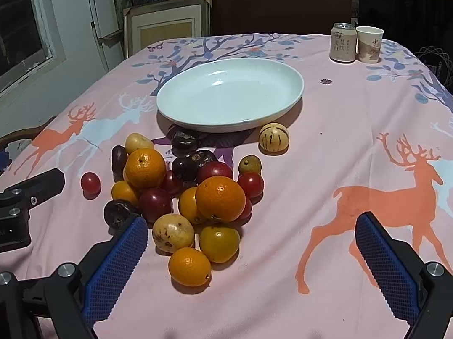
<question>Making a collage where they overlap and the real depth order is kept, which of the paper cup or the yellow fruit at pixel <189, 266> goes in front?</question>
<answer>the yellow fruit</answer>
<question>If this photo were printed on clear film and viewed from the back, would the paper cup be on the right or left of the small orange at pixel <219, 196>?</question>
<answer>left</answer>
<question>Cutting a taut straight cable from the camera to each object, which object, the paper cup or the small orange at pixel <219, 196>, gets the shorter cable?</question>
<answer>the small orange</answer>
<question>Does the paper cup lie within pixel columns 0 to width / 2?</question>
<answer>no</answer>
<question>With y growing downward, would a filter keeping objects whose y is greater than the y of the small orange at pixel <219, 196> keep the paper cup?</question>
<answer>no</answer>
